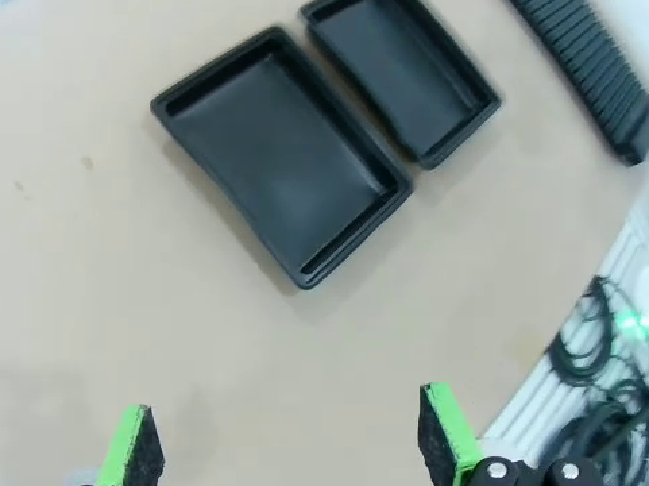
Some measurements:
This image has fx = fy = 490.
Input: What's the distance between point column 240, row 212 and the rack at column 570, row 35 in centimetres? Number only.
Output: 52.3
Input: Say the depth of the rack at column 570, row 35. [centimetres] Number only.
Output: 56.9
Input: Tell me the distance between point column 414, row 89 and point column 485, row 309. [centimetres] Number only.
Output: 22.6
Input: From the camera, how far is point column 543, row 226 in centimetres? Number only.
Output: 50.3
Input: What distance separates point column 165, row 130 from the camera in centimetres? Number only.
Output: 37.3
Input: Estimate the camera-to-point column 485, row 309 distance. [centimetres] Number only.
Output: 45.3
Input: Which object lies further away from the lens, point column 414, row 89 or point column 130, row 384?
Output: point column 414, row 89
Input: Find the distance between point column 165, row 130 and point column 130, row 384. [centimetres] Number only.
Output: 20.1
